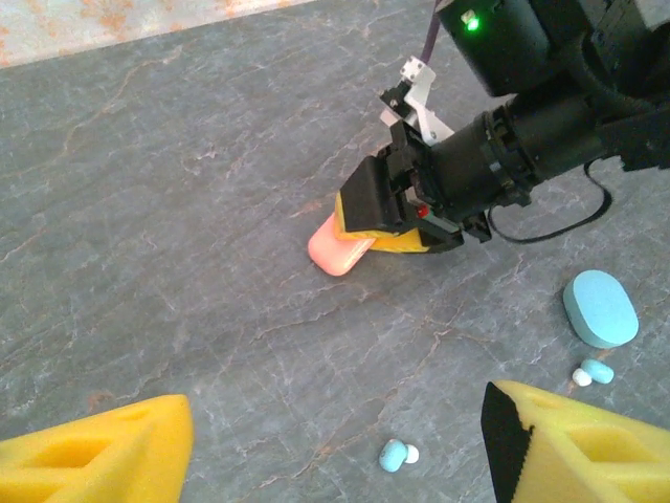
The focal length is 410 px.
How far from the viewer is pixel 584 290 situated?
318 millimetres

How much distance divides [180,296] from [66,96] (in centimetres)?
30.5

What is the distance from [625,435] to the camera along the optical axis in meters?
0.067

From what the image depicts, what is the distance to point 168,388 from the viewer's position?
0.321 metres

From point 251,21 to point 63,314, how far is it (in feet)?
1.342

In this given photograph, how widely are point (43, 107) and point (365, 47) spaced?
38.0 cm

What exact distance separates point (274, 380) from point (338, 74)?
34.3 cm

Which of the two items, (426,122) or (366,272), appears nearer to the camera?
(426,122)

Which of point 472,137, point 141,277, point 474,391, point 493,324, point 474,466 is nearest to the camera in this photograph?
point 472,137

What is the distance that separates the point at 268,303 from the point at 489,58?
0.240 m

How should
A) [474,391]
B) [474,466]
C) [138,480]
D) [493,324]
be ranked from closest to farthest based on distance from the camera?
[138,480]
[474,466]
[474,391]
[493,324]

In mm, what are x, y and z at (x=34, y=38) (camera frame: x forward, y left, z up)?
(492, 357, 258)

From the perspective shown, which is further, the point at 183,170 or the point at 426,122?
the point at 183,170

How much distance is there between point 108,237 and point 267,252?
0.154 m

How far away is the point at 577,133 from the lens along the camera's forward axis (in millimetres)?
220

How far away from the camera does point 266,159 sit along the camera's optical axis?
0.419 metres

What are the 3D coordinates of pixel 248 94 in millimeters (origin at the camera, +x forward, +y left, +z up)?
(462, 92, 178)

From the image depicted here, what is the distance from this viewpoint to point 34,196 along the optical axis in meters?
0.411

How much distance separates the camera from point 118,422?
76 mm

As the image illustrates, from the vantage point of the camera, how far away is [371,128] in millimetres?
432

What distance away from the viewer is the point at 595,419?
71 millimetres

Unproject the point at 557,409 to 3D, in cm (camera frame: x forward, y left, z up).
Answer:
(7.6, -4.2, -2.9)
